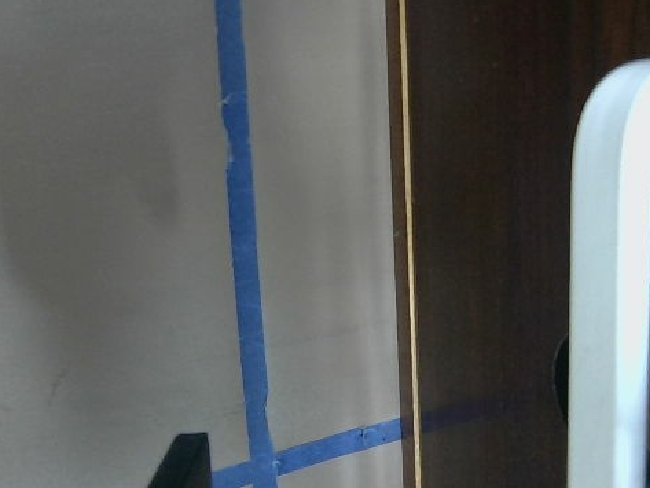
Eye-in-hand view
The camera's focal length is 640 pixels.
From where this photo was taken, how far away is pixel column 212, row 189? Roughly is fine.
Approx. 25cm.
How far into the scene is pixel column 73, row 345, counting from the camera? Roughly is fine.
Approx. 24cm.
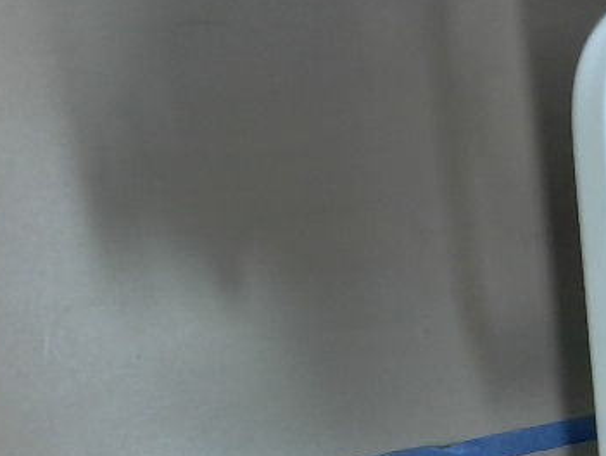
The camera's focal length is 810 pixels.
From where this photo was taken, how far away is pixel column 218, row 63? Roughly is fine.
Approx. 26cm.
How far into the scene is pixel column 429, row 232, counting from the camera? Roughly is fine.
Approx. 28cm.
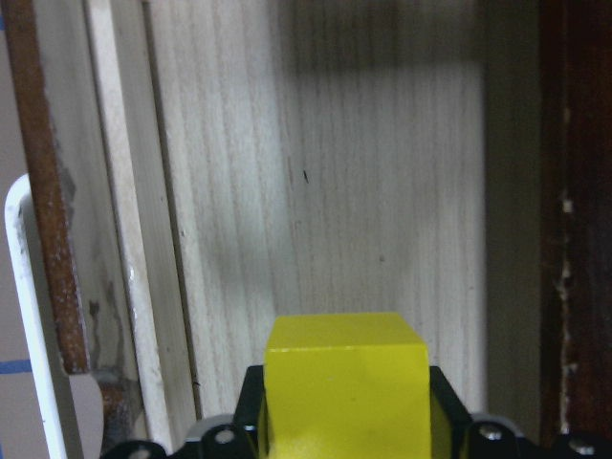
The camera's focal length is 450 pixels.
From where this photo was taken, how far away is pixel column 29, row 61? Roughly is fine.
Approx. 13cm.
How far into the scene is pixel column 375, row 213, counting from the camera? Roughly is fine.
Approx. 21cm.
